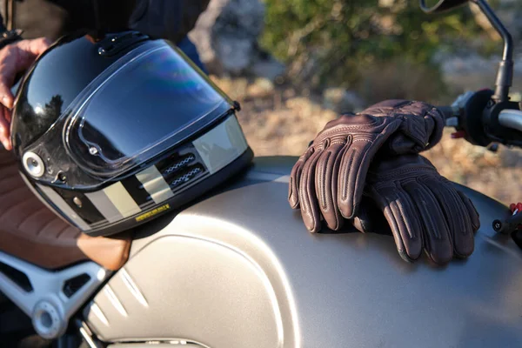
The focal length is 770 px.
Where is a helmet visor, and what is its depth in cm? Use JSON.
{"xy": [141, 110], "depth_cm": 104.9}
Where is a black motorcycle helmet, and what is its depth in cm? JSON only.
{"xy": [123, 130], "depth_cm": 103.7}
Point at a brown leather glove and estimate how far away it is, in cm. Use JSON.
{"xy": [354, 156], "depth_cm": 90.8}
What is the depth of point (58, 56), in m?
1.080
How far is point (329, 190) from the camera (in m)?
0.918
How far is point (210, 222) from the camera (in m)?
1.011
